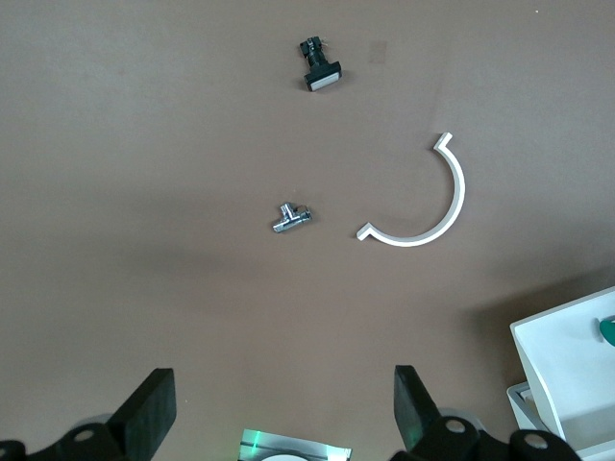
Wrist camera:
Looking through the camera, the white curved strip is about 0.54 metres away.
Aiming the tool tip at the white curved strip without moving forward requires 0.09 metres right and 0.04 metres up.
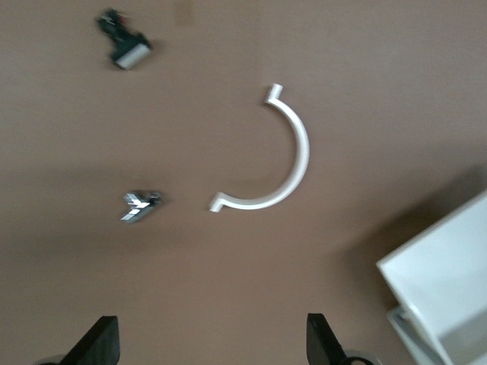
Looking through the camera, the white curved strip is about 0.45 metres away.
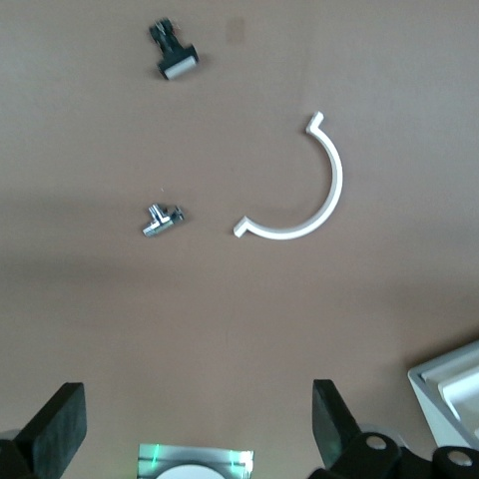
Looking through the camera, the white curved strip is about 0.53 metres away.
